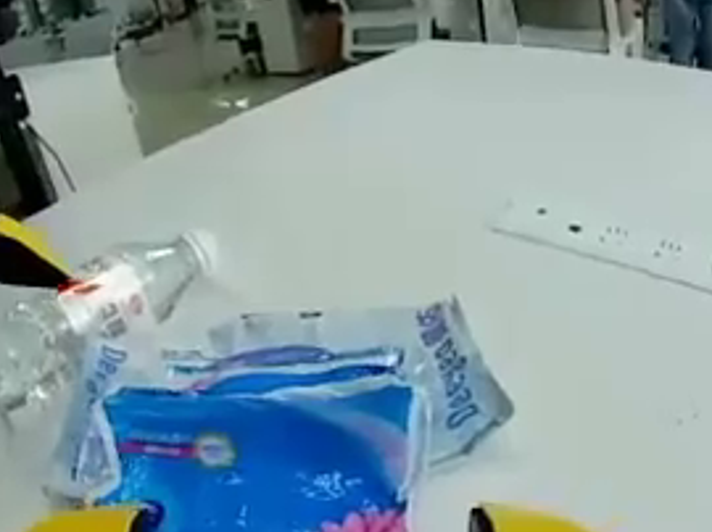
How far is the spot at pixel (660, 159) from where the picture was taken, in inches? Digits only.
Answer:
18.1
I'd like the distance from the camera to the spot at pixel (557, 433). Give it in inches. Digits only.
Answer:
9.2
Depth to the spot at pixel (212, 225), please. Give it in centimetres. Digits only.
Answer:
46.1
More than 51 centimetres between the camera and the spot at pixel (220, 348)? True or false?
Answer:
False.
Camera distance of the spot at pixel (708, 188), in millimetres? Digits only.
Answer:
403
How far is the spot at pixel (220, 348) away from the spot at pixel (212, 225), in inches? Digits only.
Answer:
7.2
